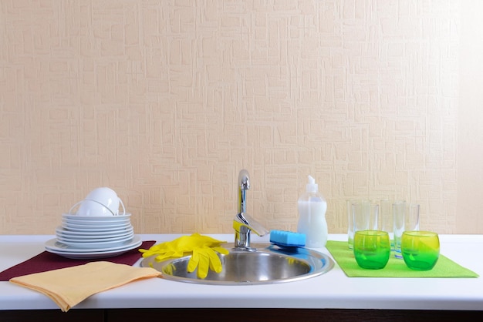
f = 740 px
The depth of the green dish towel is 176 cm.
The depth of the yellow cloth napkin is 157 cm.
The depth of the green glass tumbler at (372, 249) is 170 cm.
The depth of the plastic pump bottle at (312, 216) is 196 cm.
